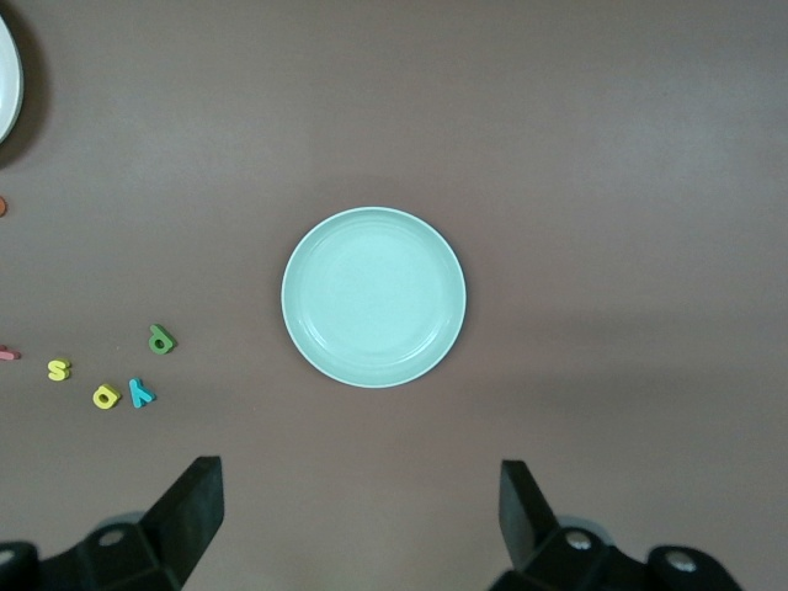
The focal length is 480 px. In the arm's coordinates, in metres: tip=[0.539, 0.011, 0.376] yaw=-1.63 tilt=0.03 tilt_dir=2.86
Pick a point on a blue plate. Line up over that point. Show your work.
Blue plate: at (373, 283)
Spot straight below the gripper: (386, 302)
Offset right in the picture ≈ -0.013 m
Offset up in the picture ≈ 0.022 m
Picture right, in the arm's axes = (cos(yaw), sin(yaw)) = (cos(-1.63), sin(-1.63)) = (-0.059, -0.998)
Picture up, in the arm's axes = (-sin(yaw), cos(yaw)) = (0.998, -0.059)
Move = offset right × picture right + offset up × picture up = -0.013 × (-0.059, -0.998) + 0.022 × (0.998, -0.059) = (0.023, 0.012) m
Goal = tip + move = (0.539, 0.011) + (0.023, 0.012) = (0.562, 0.023) m
Length of the move = √(0.023² + 0.012²) = 0.026 m
Lined up already (within 0.02 m)? 0.026 ≥ 0.02, so no
